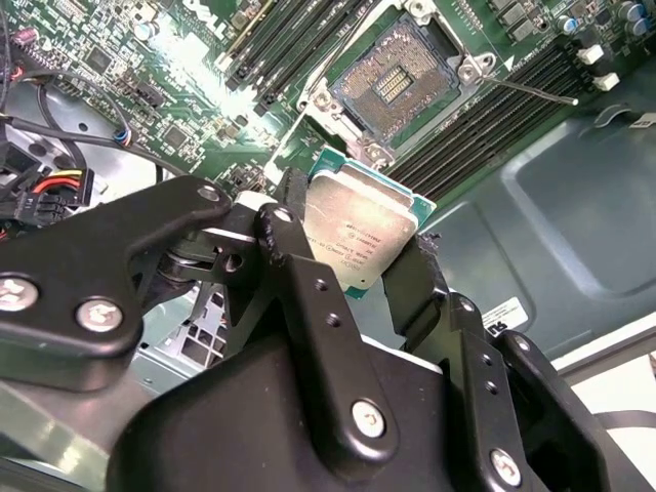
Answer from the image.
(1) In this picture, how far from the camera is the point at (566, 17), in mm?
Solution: Somewhere near 216mm.
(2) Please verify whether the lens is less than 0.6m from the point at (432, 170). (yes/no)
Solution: Yes.
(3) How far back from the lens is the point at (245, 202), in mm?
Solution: About 123mm from the camera.
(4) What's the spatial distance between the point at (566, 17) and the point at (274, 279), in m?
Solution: Roughly 0.227m in a straight line.
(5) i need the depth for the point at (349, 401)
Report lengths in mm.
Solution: Somewhere near 65mm.
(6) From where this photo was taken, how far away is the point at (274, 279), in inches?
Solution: Around 3.7in.
